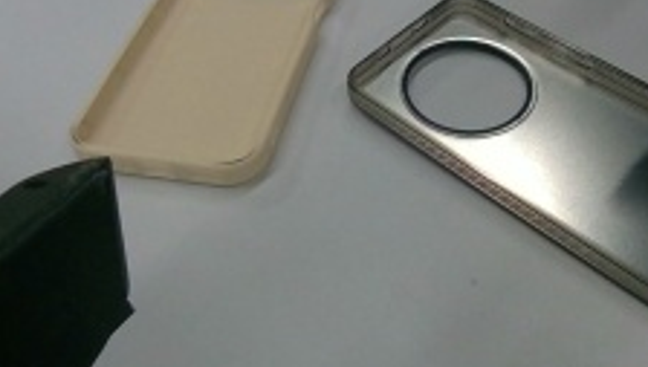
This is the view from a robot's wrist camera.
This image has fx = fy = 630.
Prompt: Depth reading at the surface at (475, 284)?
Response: 20.6 centimeters

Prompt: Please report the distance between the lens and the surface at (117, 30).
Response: 31.1 centimeters

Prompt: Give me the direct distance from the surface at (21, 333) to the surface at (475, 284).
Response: 15.7 centimeters

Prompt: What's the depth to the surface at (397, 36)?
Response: 28.2 centimeters

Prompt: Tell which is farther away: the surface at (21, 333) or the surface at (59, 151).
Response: the surface at (59, 151)

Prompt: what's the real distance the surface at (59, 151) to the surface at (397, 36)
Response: 15.2 centimeters

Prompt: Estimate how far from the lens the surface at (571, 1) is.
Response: 28.6 centimeters

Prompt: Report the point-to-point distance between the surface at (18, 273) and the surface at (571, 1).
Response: 27.9 centimeters

